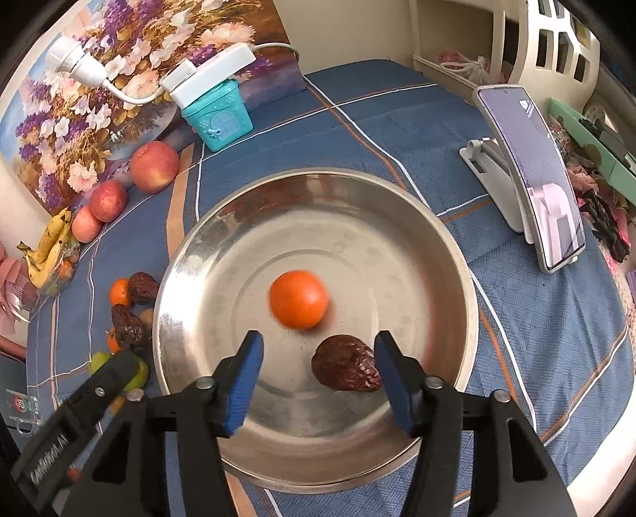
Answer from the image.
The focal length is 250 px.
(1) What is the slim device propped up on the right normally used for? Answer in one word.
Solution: Communication
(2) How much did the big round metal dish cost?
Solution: I can't tell the dish's price from a photo.
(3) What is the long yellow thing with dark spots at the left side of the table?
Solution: A banana
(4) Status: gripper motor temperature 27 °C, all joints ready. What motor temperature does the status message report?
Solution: The status message reports a gripper motor temperature of 27 °C.
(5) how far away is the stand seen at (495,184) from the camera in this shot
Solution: About 17.5 centimeters from the camera.
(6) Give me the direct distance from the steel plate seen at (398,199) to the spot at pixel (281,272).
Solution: roughly 10.5 centimeters
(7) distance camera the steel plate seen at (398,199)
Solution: The depth is 16.0 centimeters.
